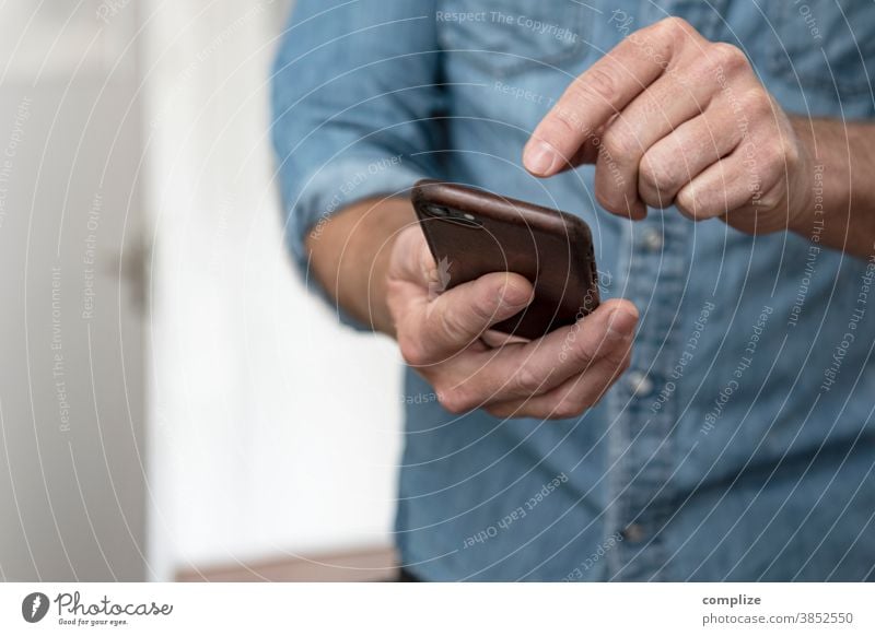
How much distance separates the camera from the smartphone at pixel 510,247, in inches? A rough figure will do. 22 inches
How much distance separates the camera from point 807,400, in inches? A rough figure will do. 27 inches
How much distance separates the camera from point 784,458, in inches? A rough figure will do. 27 inches
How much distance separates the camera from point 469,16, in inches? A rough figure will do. 27 inches
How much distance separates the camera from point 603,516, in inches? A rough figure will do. 27 inches
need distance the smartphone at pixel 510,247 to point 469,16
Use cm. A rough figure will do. 18 centimetres
